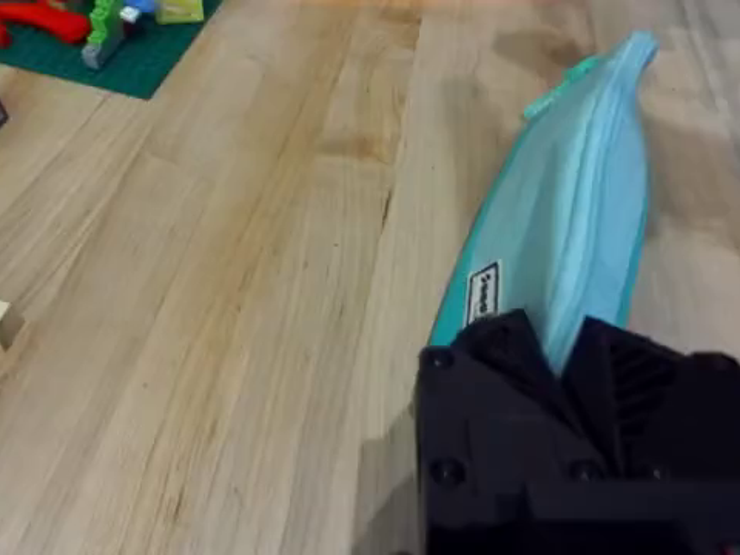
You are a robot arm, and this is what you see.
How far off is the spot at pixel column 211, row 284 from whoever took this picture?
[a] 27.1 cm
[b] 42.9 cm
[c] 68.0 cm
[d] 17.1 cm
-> [a]
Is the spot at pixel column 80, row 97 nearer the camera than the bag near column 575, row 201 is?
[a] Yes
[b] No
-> [b]
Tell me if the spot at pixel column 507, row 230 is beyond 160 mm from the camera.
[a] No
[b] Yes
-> [b]
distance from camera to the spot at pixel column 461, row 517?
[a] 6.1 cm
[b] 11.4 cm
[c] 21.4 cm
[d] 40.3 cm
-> [b]
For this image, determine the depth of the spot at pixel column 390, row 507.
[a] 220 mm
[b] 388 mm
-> [a]
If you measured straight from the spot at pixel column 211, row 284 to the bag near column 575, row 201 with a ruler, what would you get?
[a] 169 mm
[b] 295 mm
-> [a]
